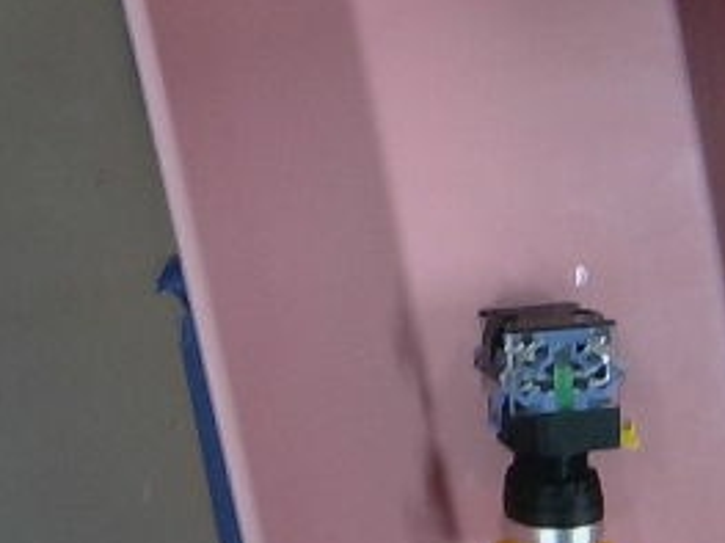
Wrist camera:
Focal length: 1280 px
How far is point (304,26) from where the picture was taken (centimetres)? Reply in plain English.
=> Relative to the camera, point (304,26) sits at a depth of 37.1 cm.
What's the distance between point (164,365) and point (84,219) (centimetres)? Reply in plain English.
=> The segment joining point (164,365) and point (84,219) has a length of 5.0 cm.
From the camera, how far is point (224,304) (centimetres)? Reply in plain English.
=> The depth of point (224,304) is 38.2 cm.
